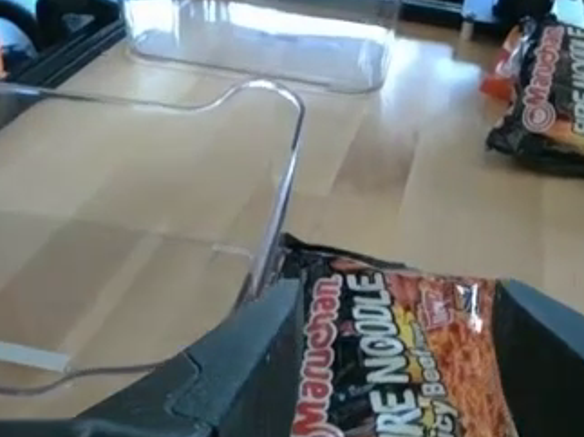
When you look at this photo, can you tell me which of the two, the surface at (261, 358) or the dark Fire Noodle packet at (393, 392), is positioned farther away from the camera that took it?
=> the dark Fire Noodle packet at (393, 392)
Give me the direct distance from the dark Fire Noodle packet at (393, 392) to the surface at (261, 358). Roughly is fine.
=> 178 mm
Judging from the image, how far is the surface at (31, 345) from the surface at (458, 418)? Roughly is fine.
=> 203 mm
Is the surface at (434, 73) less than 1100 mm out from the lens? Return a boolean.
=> true
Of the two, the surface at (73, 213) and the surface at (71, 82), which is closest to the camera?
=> the surface at (73, 213)
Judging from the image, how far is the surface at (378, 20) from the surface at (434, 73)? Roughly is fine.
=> 87 mm
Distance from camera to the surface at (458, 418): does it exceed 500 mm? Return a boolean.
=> false
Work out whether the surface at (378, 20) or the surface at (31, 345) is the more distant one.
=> the surface at (378, 20)
